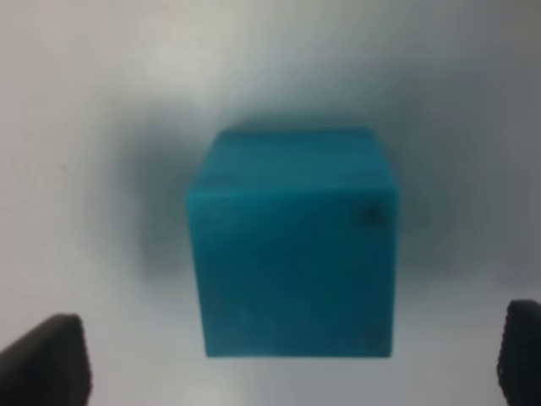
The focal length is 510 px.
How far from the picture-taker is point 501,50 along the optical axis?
11.4 centimetres

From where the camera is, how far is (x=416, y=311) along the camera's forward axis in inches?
5.52

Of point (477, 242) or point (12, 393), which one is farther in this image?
point (477, 242)

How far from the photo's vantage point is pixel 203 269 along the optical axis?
99 millimetres

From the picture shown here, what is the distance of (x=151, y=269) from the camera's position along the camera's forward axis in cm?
13.9

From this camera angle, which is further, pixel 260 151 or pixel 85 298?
pixel 85 298

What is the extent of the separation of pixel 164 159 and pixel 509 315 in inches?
3.46

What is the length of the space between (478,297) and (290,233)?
6.9 centimetres

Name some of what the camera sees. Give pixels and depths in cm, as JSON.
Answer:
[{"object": "blue cube", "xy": [292, 245], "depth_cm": 9.7}]

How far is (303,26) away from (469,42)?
0.036 meters

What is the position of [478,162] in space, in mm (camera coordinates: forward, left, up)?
(124, -49, 10)

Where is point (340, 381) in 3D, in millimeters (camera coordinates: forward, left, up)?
(151, -20, -52)

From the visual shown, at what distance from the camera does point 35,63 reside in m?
0.120

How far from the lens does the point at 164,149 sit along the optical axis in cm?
12.6

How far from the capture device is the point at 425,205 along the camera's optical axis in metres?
0.129

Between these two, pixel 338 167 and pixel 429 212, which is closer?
pixel 338 167

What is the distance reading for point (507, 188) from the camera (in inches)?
4.95
